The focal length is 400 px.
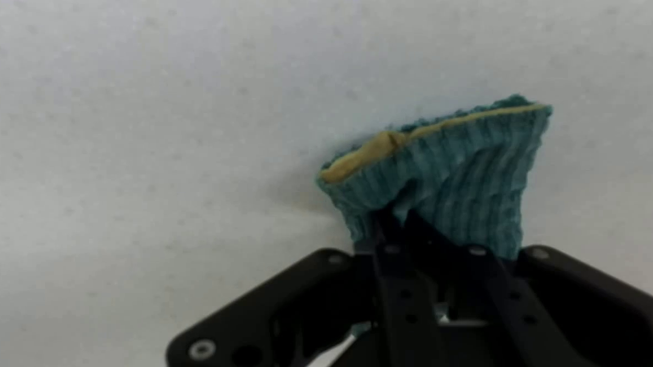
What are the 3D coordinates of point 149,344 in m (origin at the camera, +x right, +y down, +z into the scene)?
(-0.095, 0.087, 0.216)

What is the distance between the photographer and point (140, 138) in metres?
0.158

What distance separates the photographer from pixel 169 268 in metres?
0.190

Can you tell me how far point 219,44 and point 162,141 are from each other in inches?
1.81

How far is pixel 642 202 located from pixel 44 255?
0.266 metres

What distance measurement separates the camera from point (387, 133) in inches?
5.62

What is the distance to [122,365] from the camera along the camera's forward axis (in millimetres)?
224

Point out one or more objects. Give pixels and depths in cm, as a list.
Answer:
- sponge (469, 182): 14.5 cm

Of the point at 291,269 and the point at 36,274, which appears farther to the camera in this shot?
the point at 36,274

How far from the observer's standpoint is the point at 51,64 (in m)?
0.144

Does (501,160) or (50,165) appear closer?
(501,160)

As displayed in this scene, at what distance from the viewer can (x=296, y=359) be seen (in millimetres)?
105

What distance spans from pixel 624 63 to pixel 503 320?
0.370 ft

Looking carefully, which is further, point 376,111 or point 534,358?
point 376,111

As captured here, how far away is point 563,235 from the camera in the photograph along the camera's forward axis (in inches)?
6.97

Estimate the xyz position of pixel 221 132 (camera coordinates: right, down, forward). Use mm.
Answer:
(-41, -20, 157)

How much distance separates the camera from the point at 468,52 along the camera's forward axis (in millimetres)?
141

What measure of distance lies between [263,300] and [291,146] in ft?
0.243
